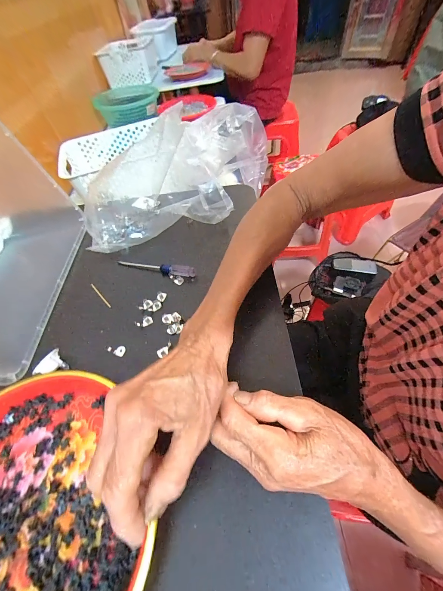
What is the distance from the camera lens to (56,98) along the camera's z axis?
3.223ft

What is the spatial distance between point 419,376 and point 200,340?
0.744ft

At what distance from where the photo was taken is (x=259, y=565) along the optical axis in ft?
2.12

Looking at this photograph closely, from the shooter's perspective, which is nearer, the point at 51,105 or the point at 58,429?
the point at 58,429

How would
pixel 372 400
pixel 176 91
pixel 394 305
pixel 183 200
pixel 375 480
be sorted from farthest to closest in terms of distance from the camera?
pixel 176 91, pixel 183 200, pixel 372 400, pixel 394 305, pixel 375 480

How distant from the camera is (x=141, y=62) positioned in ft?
3.85

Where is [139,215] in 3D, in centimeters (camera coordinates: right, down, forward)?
(-15.0, -14.6, 43.7)

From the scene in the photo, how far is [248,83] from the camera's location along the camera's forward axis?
1067mm

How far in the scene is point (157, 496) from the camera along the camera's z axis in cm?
15.0

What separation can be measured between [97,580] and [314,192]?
377mm

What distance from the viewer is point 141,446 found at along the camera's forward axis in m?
0.15

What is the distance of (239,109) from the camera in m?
0.45

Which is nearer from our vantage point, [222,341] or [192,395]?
[192,395]

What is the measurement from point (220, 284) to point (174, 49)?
1833mm

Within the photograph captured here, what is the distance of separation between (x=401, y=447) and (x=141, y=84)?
1.55m

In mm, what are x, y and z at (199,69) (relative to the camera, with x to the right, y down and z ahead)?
(-96, -1001, 1065)

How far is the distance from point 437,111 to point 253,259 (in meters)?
0.17

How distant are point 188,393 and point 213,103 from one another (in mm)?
1366

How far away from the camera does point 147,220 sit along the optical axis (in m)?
0.42

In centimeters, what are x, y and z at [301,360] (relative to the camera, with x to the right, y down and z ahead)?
(15.3, 12.4, 45.9)

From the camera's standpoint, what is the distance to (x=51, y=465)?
0.720 feet

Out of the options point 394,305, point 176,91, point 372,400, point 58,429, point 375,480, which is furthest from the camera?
point 176,91

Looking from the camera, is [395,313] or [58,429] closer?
[58,429]
